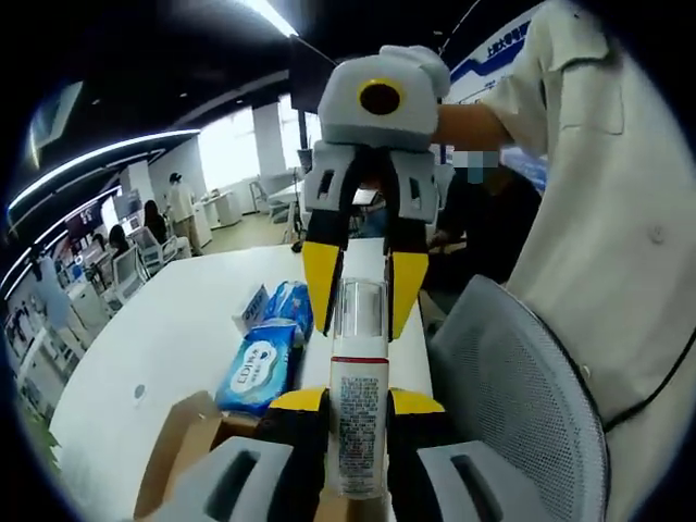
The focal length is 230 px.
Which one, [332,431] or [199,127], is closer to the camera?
[332,431]

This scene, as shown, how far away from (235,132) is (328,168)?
5014 mm

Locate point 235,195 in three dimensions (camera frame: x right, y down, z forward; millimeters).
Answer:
(-2464, -1752, 3869)

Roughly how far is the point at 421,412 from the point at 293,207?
2.314 metres

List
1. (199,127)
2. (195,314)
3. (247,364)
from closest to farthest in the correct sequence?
(247,364), (195,314), (199,127)

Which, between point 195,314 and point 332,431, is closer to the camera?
point 332,431

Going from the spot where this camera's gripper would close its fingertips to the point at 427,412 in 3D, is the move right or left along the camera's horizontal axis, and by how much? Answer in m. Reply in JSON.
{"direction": "right", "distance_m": 0.031}

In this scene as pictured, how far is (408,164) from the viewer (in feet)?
0.449

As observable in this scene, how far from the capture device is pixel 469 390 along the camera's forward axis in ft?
0.893

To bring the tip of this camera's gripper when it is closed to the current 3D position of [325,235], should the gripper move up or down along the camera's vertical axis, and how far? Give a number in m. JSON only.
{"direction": "up", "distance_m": 0.076}

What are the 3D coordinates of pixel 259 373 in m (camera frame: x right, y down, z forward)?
(-0.151, 0.138, 0.307)

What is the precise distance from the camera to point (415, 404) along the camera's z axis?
0.089 m

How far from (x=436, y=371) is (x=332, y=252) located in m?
0.319

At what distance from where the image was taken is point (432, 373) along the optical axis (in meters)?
0.358

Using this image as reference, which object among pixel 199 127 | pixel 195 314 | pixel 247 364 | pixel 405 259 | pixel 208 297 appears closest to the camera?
pixel 405 259

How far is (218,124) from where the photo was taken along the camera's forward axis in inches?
125.77

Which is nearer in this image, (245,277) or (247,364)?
(247,364)

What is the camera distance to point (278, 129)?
343.0cm

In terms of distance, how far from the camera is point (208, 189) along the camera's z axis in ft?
12.554

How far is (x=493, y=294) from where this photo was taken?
0.906ft

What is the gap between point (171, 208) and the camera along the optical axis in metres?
2.350

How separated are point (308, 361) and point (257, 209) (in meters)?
4.556

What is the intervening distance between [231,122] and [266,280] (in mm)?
4733

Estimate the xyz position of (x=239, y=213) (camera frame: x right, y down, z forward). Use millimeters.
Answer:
(-2386, -1388, 4014)

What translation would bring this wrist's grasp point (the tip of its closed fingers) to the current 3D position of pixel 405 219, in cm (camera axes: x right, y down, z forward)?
(2.9, -8.7, 0.3)

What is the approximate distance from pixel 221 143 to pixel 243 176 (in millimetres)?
966

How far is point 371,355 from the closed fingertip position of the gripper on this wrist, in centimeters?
2.9
